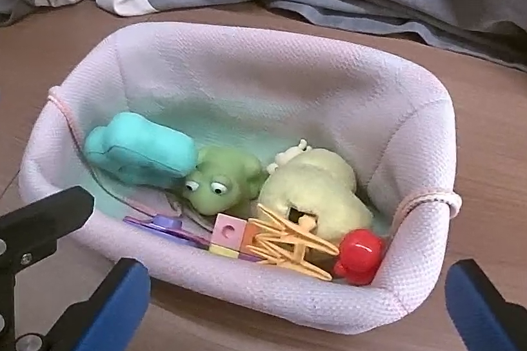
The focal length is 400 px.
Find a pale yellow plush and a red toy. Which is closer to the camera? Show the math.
Pale yellow plush: at (314, 184), depth ≈ 19.9 cm
Red toy: at (360, 251), depth ≈ 17.4 cm
Comparison: 17.4 < 19.9
Closer to the camera: red toy
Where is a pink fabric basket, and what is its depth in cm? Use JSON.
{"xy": [360, 102], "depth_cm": 23.4}
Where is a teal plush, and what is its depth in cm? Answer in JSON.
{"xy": [142, 151], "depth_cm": 21.2}
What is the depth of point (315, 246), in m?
0.182
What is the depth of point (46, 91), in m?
0.384
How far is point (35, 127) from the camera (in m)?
0.198
